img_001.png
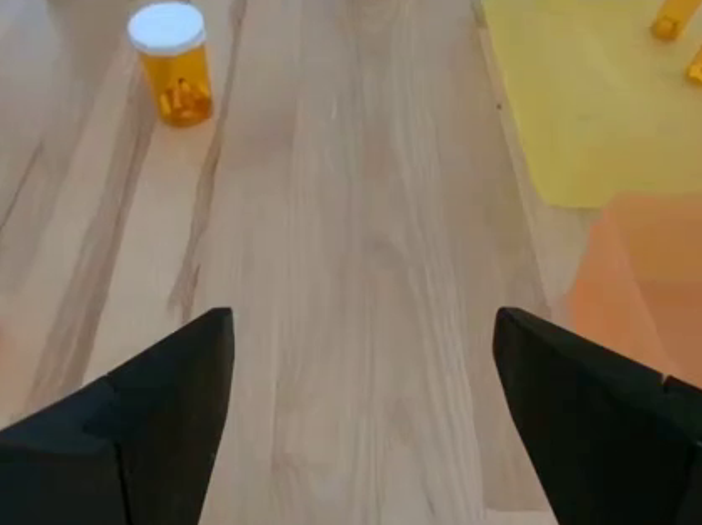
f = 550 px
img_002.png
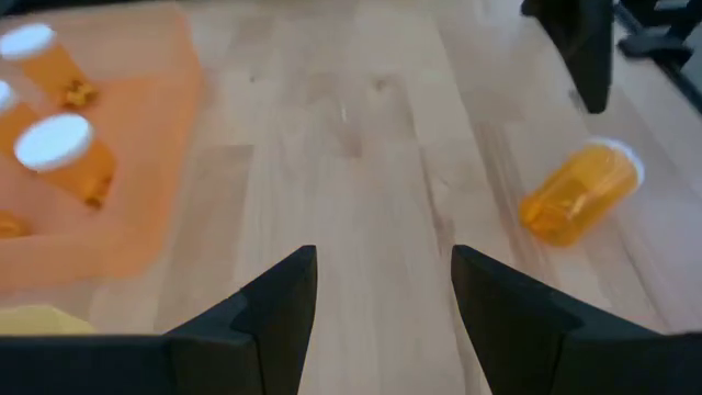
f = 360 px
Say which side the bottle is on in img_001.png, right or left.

left

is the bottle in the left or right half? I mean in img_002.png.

right

